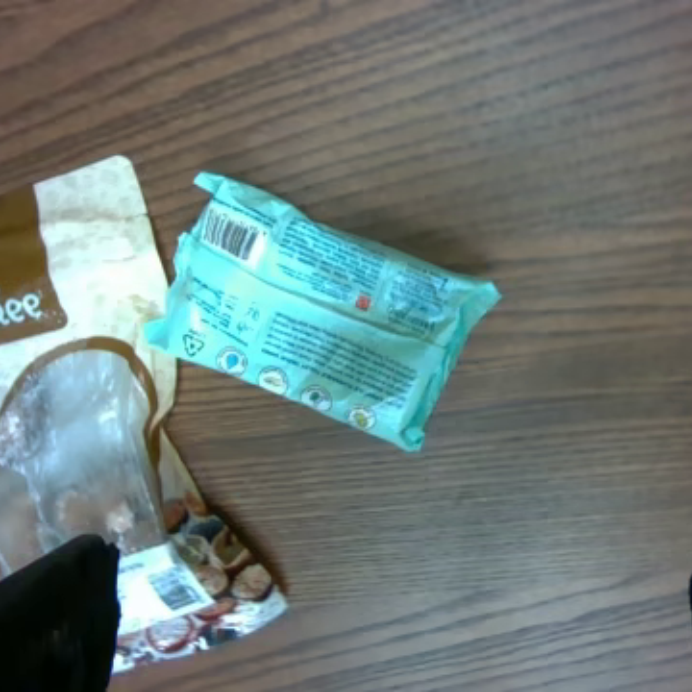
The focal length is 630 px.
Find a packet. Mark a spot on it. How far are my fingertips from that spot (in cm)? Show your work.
Where the fingertips would meet: pixel (418, 572), depth ≈ 9.5 cm
Packet: pixel (312, 314), depth ≈ 24.7 cm
Ahead = object depth - fingertip depth = 24.7 - 9.5 = 15.2 cm
Right of the fingertips ≈ -4.2 cm
Down from the fingertips ≈ -4.6 cm
Straight-line distance = sqrt(ahead^2 + right^2 + down^2) = sqrt(15.2^2 + (-4.2)^2 + (-4.6)^2) = 16.4 cm
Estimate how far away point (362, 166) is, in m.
0.26
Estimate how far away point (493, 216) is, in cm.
26.0
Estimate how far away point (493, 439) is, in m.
0.28
